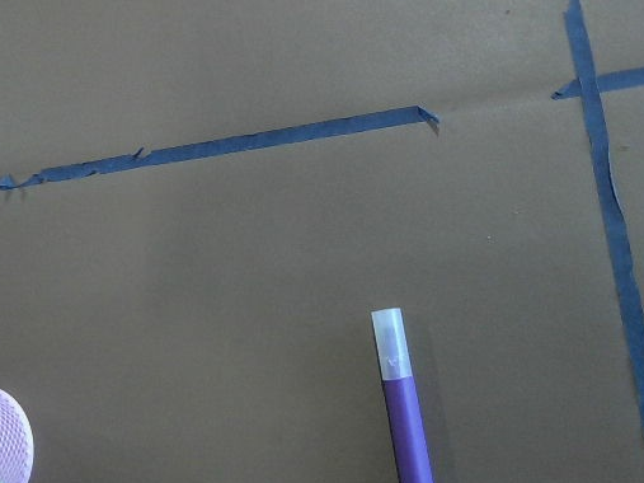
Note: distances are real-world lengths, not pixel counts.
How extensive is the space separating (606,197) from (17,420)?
35.6 centimetres

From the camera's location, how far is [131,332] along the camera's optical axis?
350mm

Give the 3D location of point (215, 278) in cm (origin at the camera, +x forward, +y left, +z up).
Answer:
(34.5, 6.3, -2.2)

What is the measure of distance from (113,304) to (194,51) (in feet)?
0.551

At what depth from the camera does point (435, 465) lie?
304mm

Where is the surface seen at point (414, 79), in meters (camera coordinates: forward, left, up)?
(0.340, -0.054, 0.094)

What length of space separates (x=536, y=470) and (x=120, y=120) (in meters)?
0.315

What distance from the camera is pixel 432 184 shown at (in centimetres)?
32.8

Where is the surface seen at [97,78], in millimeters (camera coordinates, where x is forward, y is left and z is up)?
(385, 150, 109)

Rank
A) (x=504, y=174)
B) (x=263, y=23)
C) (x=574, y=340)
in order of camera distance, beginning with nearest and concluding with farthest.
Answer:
1. (x=574, y=340)
2. (x=504, y=174)
3. (x=263, y=23)

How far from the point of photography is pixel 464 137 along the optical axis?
328mm

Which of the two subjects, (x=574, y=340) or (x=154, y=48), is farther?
(x=154, y=48)

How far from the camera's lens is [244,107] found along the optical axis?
359mm

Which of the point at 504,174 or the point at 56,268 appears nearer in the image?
the point at 504,174

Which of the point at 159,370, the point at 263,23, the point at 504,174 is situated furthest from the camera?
the point at 263,23

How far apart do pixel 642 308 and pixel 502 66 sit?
147mm

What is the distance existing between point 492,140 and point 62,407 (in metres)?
0.295

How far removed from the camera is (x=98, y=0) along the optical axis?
0.396m

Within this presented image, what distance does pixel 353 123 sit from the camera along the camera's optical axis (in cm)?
34.3

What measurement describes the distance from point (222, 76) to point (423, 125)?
0.130 m

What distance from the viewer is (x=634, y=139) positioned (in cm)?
31.0

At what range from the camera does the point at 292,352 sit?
1.078 ft

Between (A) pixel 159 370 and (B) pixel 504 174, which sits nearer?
(B) pixel 504 174
